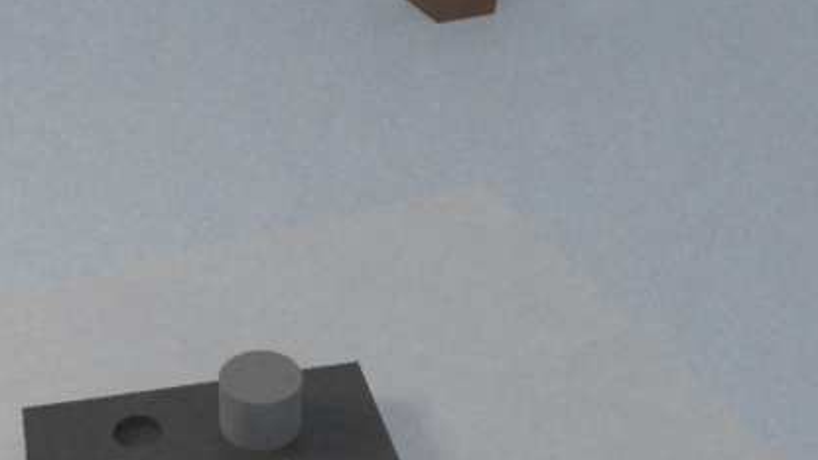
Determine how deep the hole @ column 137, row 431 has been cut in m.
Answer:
0.008
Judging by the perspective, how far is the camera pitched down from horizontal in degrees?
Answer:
33
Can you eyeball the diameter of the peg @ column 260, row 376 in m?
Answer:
0.050
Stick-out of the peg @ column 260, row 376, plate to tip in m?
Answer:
0.037
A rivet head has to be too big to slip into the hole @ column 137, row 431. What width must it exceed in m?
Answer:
0.030
